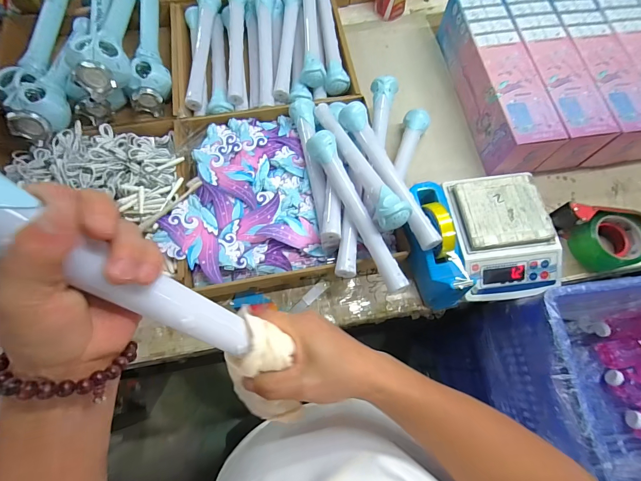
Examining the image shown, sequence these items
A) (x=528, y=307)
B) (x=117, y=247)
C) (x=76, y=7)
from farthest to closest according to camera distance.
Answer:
(x=76, y=7) > (x=528, y=307) > (x=117, y=247)

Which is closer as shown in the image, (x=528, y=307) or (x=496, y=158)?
(x=528, y=307)

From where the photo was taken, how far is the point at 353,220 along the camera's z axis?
1.794 feet

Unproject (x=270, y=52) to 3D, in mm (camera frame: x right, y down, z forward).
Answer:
(-112, -421, 733)

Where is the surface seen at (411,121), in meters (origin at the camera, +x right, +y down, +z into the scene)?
(0.187, -0.247, 0.676)

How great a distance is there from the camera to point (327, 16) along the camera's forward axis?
2.436 ft

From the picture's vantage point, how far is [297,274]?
23.01 inches

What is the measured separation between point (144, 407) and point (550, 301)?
4.160ft

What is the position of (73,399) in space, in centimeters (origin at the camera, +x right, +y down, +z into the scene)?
(-15.0, 9.6, 19.8)

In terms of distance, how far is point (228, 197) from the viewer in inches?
23.82

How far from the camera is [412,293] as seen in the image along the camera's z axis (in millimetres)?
593

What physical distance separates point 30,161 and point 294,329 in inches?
25.85

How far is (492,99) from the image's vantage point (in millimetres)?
621

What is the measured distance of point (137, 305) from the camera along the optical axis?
20.4cm

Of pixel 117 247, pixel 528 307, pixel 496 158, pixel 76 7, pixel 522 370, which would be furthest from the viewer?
pixel 76 7

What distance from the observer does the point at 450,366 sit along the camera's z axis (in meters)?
0.88

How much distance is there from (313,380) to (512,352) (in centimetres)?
50.0

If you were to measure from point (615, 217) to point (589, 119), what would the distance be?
0.18 m

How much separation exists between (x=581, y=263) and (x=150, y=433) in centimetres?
135.7

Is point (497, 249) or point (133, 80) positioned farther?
point (133, 80)

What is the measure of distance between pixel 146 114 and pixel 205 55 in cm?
18.6

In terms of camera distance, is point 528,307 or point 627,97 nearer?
point 528,307

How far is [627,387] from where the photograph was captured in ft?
2.24
